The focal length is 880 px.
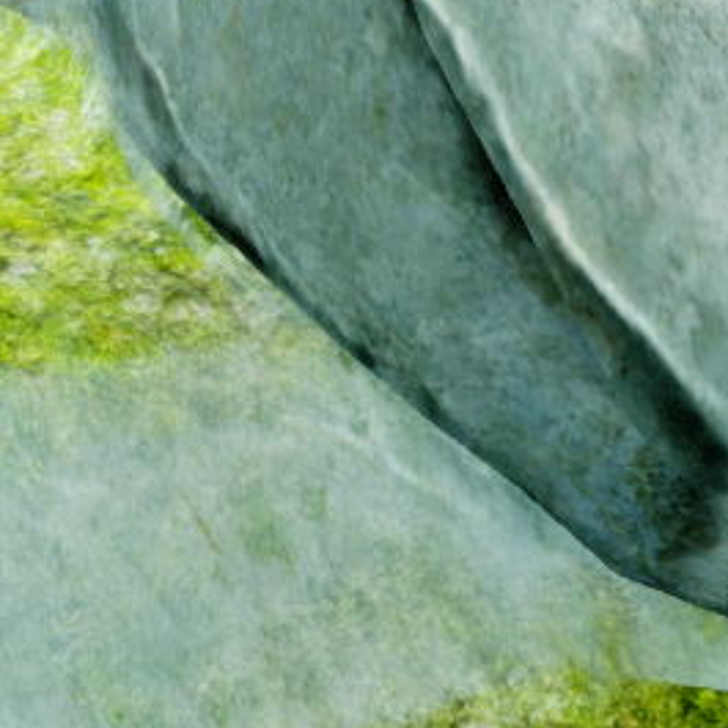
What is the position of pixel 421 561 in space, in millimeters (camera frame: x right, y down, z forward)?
(80, 286, 1316)

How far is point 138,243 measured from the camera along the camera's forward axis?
1.50 m

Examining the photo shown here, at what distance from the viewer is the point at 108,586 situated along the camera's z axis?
1134mm

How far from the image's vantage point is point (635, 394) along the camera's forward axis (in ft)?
3.61

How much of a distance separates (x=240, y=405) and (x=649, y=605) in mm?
657

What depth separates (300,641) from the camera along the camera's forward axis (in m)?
1.25

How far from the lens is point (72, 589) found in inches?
43.8

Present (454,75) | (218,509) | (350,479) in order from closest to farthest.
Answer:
(454,75), (218,509), (350,479)

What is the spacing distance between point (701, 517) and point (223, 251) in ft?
2.77

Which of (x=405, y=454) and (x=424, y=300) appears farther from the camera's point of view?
(x=405, y=454)

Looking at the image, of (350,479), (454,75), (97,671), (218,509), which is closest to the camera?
(454,75)

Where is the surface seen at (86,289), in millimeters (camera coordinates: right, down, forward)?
(-440, -120, 1353)

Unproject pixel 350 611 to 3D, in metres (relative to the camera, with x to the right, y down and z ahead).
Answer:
(-0.02, 0.35, 1.27)

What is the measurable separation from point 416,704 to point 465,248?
2.09 feet

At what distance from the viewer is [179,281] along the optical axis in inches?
56.1

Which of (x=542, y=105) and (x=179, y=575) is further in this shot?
(x=179, y=575)

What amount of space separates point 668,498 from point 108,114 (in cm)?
126

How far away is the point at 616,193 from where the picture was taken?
41.9 inches

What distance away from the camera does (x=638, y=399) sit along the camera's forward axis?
1103mm

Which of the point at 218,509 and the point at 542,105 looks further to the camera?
the point at 218,509

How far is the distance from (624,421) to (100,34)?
1302 millimetres

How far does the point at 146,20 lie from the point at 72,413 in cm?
72

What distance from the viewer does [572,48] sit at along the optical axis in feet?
3.45
